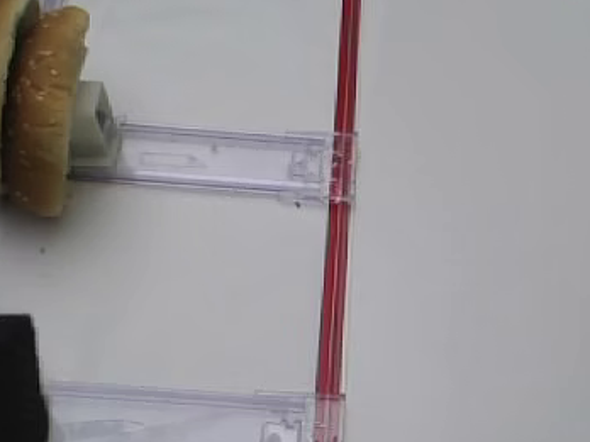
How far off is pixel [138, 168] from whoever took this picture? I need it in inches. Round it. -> Its depth is about 15 inches.
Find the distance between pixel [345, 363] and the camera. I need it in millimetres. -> 343 millimetres, roughly.
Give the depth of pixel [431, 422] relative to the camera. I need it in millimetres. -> Roughly 332 millimetres from the viewpoint.
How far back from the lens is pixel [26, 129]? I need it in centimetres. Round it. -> Looks like 32 centimetres.
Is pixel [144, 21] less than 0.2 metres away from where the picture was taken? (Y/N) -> N.
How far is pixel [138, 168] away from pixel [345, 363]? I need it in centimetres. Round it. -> Close to 13 centimetres.
